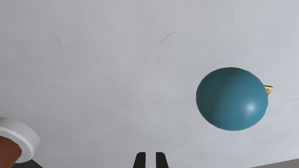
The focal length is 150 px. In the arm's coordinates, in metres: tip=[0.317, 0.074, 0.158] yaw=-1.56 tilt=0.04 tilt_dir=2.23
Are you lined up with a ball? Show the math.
Ball: at (231, 99)
Going straight down, the gripper lands at: (152, 87)
Error right in the image: about 0.069 m
Error up in the image: about 0.024 m (as if seen from straight overhead; perspective puts the point's pixel below the landing spot)
Image right, in the arm's axes = (cos(yaw), sin(yaw)) = (cos(-1.56), sin(-1.56)) = (0.011, -1.000)
Image up, in the arm's axes = (-sin(yaw), cos(yaw)) = (1.000, 0.011)
Move = error right * image right + error up * image up = 0.069 * (0.011, -1.000) + 0.024 * (1.000, 0.011) = (0.025, -0.069) m
Goal = tip + move = (0.317, 0.074) + (0.025, -0.069) = (0.342, 0.005) m
Distance to move = sqrt(0.025^2 + (-0.069)^2) = 0.073 m
Lined up (within 0.02 m)? 0.073 >= 0.02, so no
